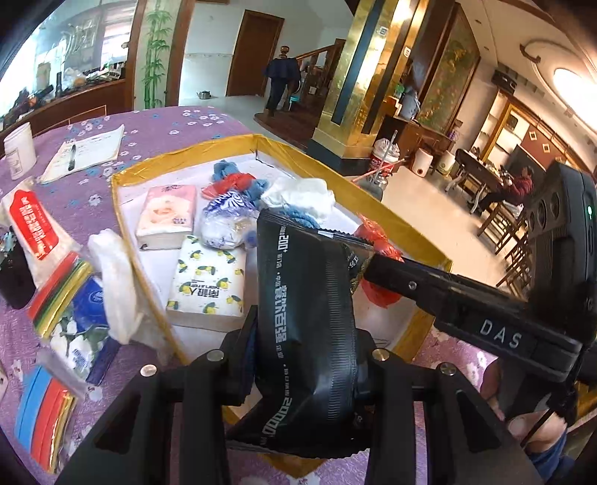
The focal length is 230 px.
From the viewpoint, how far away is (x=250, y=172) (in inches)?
12.10

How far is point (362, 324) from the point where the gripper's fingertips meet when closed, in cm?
7.8

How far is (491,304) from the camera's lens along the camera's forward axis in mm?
64

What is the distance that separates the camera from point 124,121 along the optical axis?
38.8 cm

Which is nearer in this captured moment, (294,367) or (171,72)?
(294,367)

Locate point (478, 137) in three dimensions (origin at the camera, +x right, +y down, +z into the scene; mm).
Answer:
(3610, -2261, 3081)

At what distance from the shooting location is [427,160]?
2885 millimetres

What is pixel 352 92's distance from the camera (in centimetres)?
162.5

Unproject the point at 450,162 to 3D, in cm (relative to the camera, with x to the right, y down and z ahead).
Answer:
(284.4, -165.6, 333.8)

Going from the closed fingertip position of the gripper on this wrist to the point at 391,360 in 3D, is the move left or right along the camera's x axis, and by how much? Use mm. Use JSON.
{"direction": "right", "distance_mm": 35}

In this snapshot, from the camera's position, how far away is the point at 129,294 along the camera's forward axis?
0.345ft

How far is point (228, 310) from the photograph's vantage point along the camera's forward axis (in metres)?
0.14

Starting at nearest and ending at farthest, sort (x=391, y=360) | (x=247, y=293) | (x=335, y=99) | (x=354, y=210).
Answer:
(x=391, y=360) < (x=247, y=293) < (x=354, y=210) < (x=335, y=99)

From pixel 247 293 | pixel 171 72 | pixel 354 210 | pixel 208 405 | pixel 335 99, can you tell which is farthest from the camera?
pixel 335 99

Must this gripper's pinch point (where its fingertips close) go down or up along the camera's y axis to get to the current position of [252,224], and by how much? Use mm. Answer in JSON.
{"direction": "up", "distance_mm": 56}

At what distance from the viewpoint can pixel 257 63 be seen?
353.8 cm

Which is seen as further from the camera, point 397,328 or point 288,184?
point 288,184

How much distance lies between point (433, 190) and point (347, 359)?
348.0 cm

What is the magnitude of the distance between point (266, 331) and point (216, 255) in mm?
94

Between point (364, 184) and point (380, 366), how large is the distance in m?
2.20

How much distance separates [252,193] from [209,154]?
116mm

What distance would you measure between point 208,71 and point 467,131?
5.27 m

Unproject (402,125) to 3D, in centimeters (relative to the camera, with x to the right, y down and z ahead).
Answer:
(110.8, -133.7, 199.7)

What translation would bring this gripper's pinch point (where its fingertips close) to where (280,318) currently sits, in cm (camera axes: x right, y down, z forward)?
(-0.7, -0.7, -3.8)

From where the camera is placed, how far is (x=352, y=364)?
7.6 cm

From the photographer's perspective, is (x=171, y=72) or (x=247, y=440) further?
(x=171, y=72)

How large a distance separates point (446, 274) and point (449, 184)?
404.1cm
